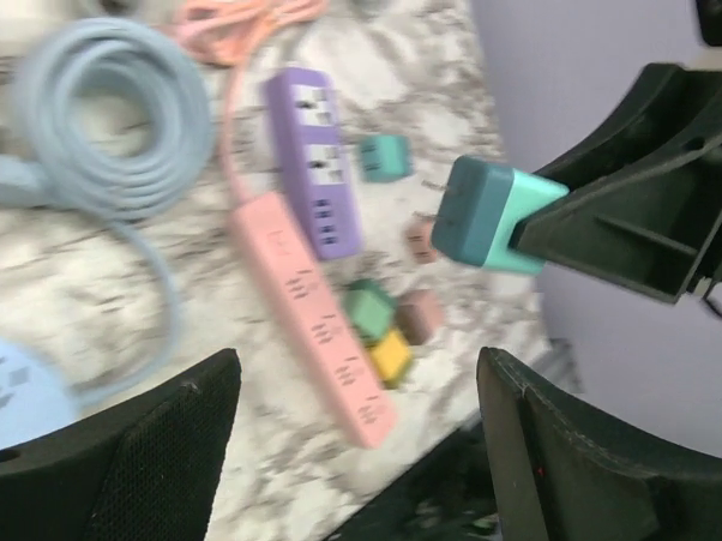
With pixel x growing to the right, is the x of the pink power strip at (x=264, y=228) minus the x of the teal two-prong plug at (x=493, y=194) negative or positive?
negative

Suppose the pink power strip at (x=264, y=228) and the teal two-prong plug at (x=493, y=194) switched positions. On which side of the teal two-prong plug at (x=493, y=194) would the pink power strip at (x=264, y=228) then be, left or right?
right

